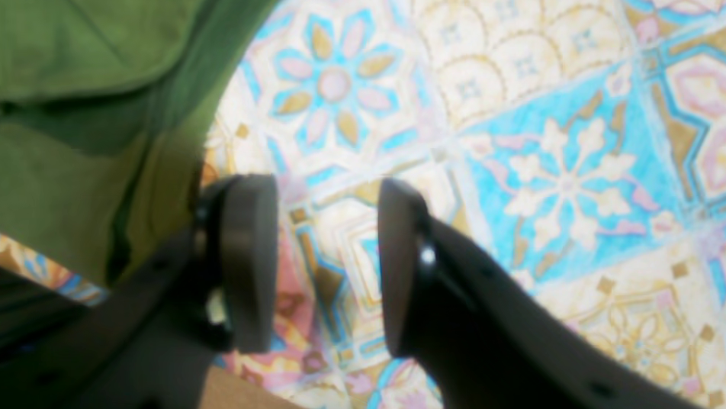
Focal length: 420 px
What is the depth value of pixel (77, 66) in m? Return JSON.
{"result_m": 0.192}
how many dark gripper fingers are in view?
two
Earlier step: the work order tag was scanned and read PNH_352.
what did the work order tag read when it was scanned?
PNH_352
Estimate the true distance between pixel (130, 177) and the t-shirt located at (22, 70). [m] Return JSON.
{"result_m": 0.070}
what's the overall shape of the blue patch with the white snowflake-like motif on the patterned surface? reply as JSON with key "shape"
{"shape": "square"}
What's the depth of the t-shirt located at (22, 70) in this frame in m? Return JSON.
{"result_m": 0.187}
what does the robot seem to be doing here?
It seems to be handling a piece of green fabric on a patterned surface, perhaps to fold it.
